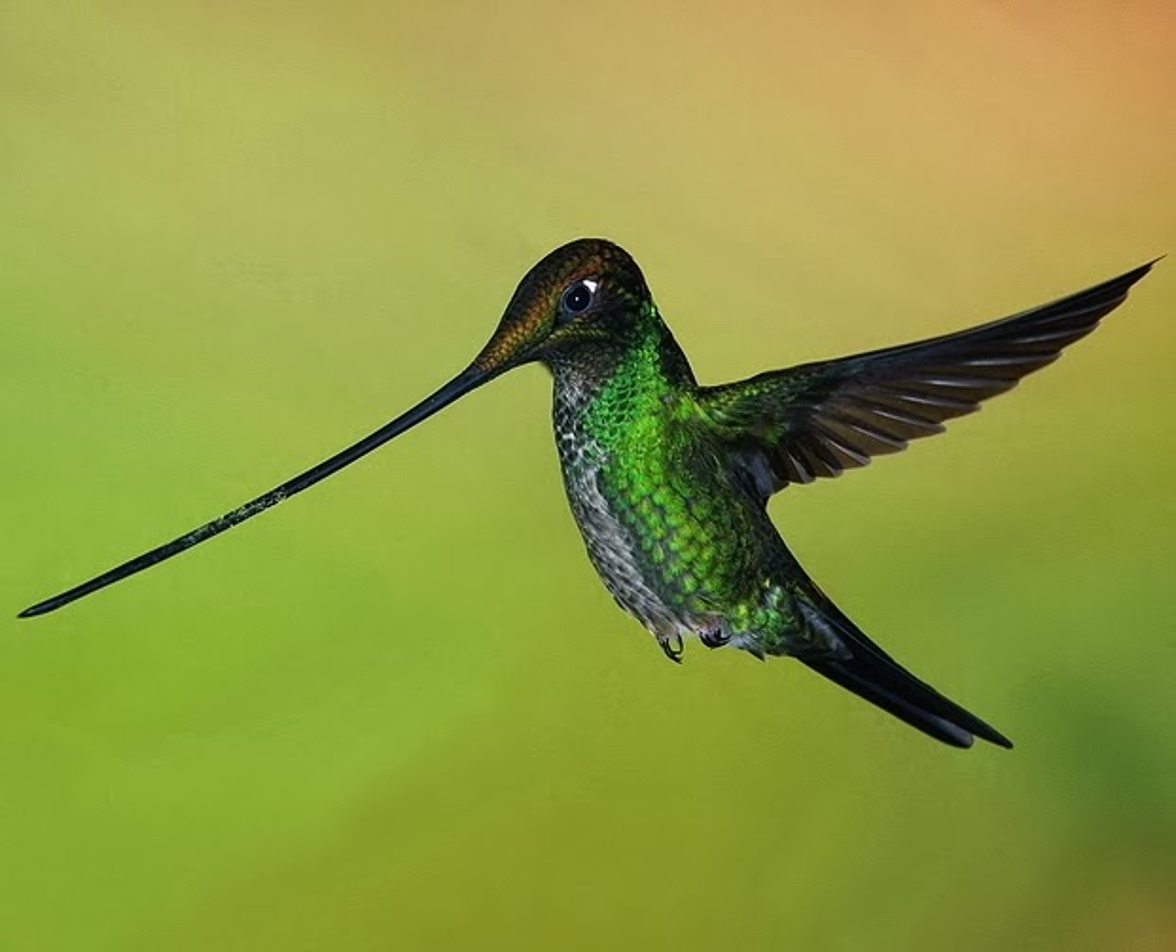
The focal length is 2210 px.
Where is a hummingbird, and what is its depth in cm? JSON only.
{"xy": [718, 458], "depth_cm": 39.6}
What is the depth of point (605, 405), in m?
0.374
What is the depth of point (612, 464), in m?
0.374
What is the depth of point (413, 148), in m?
0.556
